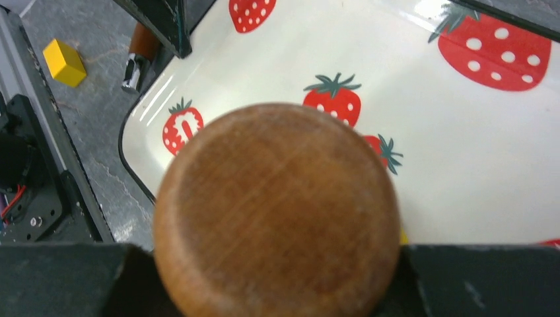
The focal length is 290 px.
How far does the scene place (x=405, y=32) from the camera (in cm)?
21.8

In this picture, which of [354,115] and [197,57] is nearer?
[354,115]

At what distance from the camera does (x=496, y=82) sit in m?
0.189

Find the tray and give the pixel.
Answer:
(462,145)

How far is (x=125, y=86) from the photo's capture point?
274mm

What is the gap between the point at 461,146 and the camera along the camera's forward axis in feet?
0.619

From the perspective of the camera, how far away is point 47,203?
301 mm

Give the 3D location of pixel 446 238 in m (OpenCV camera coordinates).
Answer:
(0.107, 0.050, 0.181)

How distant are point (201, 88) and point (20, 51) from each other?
1.093 feet

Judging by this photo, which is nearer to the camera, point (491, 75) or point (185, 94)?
point (491, 75)

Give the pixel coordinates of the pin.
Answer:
(278, 211)

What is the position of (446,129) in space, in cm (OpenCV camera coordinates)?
(11.5, -2.1, 19.4)

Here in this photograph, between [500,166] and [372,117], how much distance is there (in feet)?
0.280

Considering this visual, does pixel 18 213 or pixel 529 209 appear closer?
pixel 529 209

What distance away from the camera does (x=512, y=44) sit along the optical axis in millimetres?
190

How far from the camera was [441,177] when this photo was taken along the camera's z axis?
0.189m

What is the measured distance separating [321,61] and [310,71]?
0.040ft

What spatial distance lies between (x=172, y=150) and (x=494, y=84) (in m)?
0.261

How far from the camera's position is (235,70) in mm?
264

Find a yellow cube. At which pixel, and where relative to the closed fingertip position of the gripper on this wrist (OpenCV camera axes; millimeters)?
(63, 62), offset (-245, -129, 174)
